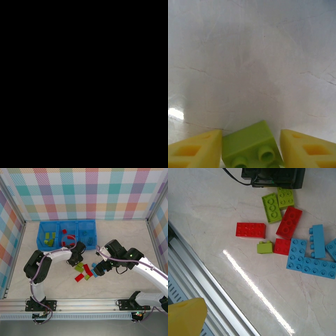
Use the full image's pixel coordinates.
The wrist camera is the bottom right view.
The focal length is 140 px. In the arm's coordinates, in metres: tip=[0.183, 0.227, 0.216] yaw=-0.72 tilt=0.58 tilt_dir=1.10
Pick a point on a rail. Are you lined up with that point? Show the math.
Rail: at (204, 283)
Where the gripper would land: (289, 278)
Error right in the image ≈ -0.208 m
Error up in the image ≈ -0.013 m
Image right, in the arm's axes = (cos(yaw), sin(yaw)) = (cos(-0.72), sin(-0.72)) = (0.752, -0.659)
Image up, in the arm's axes = (-sin(yaw), cos(yaw)) = (0.659, 0.752)
Move = error right × image right + error up × image up = -0.208 × (0.752, -0.659) + (-0.013) × (0.659, 0.752) = (-0.165, 0.127) m
Goal = tip + move = (0.183, 0.227) + (-0.165, 0.127) = (0.018, 0.354) m
Distance to move = √((-0.165)² + 0.127²) = 0.208 m
Lined up (within 0.02 m)? 0.208 ≥ 0.02, so no
